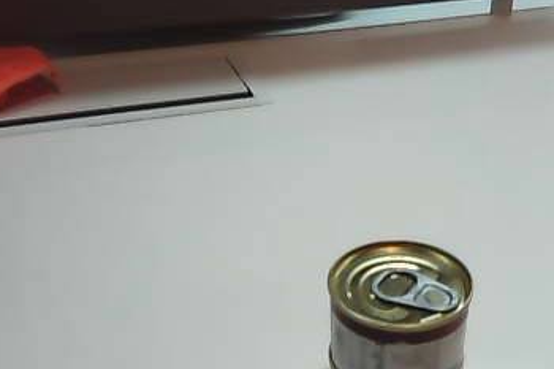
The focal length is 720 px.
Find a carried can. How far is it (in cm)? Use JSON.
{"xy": [398, 293], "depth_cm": 26.0}
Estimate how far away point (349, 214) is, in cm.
44.2
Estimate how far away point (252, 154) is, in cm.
50.4
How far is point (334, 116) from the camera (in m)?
0.558
